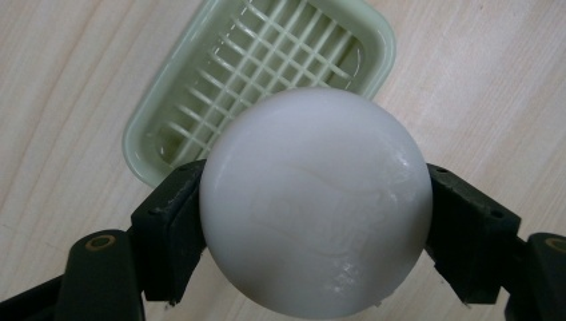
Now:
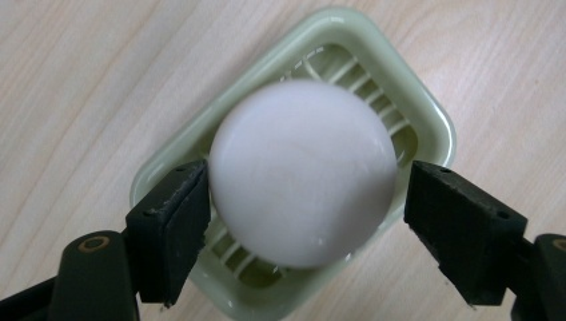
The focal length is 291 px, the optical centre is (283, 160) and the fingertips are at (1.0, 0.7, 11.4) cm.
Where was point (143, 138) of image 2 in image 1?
[122, 88]
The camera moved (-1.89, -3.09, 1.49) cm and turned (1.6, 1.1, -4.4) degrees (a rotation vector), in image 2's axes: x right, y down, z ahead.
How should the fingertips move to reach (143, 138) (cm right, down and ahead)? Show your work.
In image 1: (122, 88)
Lens distortion: small
Without the rotation = (122, 88) rotated by (-1.6, -1.1, 4.4) degrees = (122, 83)
Parallax in y = 83 − 138 = -55 px
Pixels from centre = 83 − 160 = -77 px
Depth = (focal length × move down − pixels from centre × move ahead) ÷ parallax = (291 × (-3.09) − (-77) × 1.49) ÷ (-55) = (-899.19 − (-114.73)) ÷ (-55) = -784.46 ÷ (-55) = 14.3 cm
Right of the camera = (x − centre x) × depth ÷ focal length = (143 − 283) × 14.3 ÷ 291 = -6.9 cm
Down from the camera = (y − centre y) × depth ÷ focal length = (138 − 160) × 14.3 ÷ 291 = -1.1 cm
From the fingertips = (right, down, depth) − fingertips = (-6.9, -1.1, 14.3) − (1.0, 0.7, 11.4) = (-7.9, -1.8, 2.9) cm
Between the fingers? no
